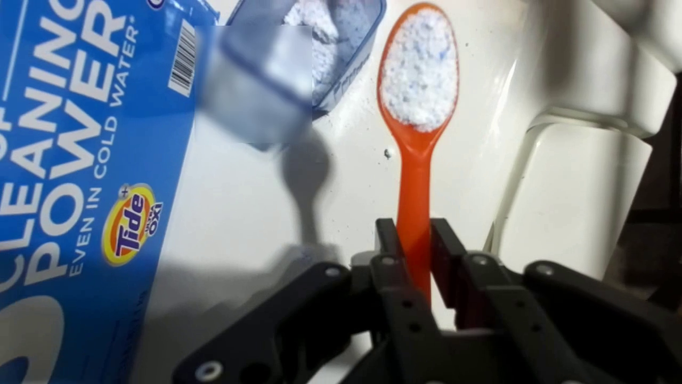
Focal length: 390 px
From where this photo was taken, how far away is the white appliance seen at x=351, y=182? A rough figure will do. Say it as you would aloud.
Two hundred sixty-three millimetres
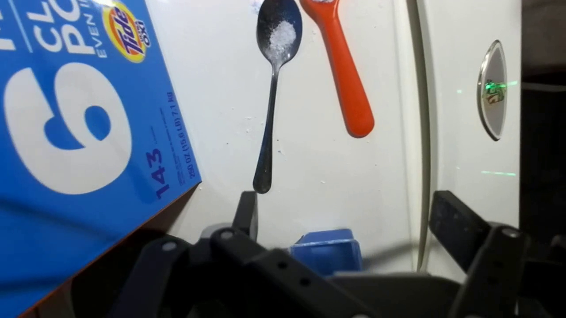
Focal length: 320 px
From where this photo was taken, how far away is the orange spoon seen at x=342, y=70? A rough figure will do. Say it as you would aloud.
Two hundred seventy-one millimetres
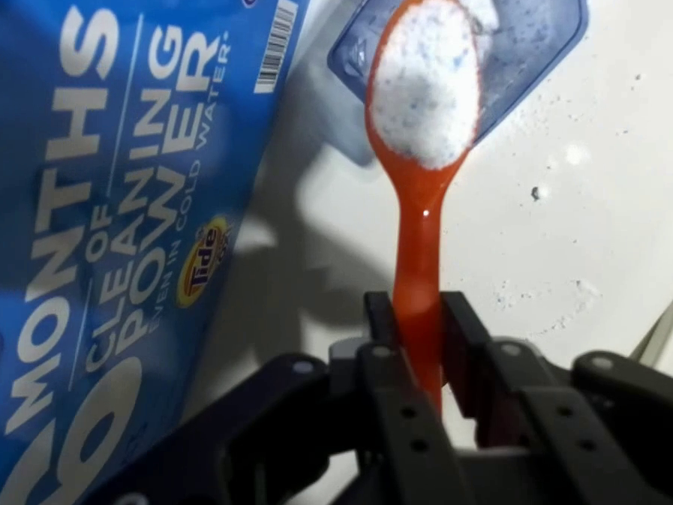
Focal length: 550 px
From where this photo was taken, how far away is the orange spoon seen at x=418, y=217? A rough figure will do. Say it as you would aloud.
One hundred sixty-four millimetres
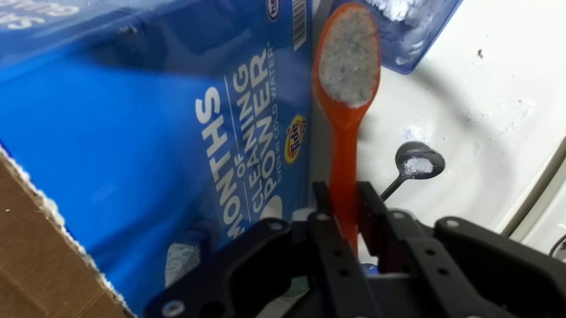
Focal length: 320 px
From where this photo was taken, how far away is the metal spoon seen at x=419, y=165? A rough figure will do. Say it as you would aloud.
Three hundred nine millimetres
